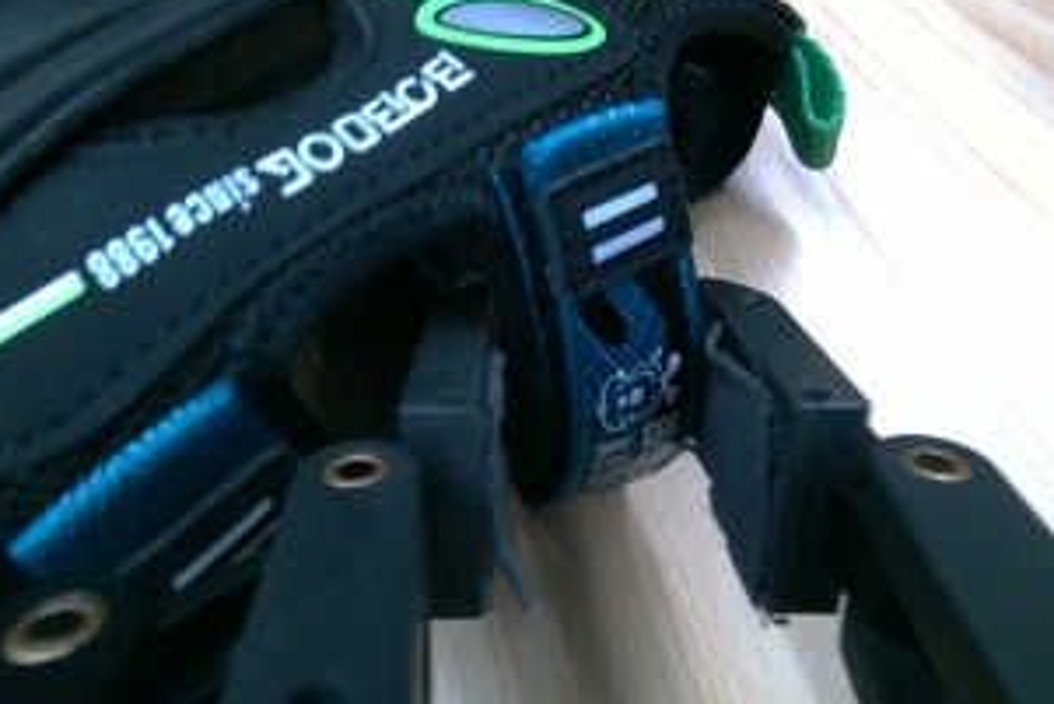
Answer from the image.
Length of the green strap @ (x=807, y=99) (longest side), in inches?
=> About 0.8 in.
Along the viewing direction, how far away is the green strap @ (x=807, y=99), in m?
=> About 0.133 m.
